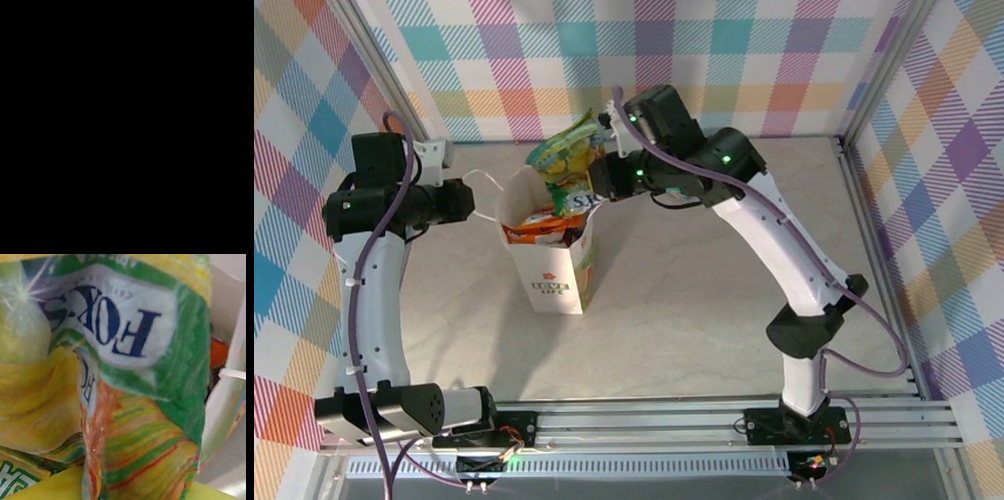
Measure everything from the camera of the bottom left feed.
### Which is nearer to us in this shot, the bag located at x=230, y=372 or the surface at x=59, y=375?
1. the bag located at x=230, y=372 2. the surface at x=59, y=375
2

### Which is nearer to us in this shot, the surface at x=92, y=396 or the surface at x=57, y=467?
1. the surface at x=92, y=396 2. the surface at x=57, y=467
1

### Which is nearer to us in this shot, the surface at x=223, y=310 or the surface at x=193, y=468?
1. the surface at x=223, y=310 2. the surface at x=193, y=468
2

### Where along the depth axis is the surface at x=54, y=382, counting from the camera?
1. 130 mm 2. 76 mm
2

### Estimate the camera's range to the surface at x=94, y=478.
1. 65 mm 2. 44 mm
1

